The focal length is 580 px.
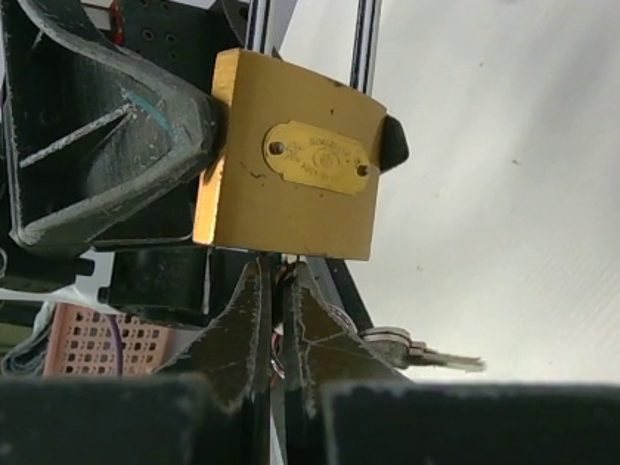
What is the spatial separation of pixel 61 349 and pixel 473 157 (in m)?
0.69

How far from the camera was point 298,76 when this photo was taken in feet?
0.45

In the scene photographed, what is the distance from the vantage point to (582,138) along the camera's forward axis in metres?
0.25

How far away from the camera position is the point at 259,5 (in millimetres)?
137

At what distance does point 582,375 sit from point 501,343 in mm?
47

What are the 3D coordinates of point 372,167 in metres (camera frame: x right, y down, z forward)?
(0.017, -0.018, 0.155)

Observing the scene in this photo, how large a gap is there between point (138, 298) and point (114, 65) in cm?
31.9

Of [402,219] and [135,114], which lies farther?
[402,219]

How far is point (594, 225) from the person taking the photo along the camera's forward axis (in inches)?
9.56

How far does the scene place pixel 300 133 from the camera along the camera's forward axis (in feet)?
0.45

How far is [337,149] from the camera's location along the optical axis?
145 millimetres

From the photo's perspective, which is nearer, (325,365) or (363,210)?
(325,365)

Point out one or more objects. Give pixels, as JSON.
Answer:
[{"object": "spare key", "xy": [417, 357]}]

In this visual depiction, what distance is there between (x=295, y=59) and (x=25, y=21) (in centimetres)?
43.9

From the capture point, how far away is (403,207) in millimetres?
373

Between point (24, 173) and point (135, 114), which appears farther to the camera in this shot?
point (24, 173)

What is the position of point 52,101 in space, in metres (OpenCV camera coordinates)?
(-0.082, -0.042, 0.178)

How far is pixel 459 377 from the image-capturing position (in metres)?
0.30
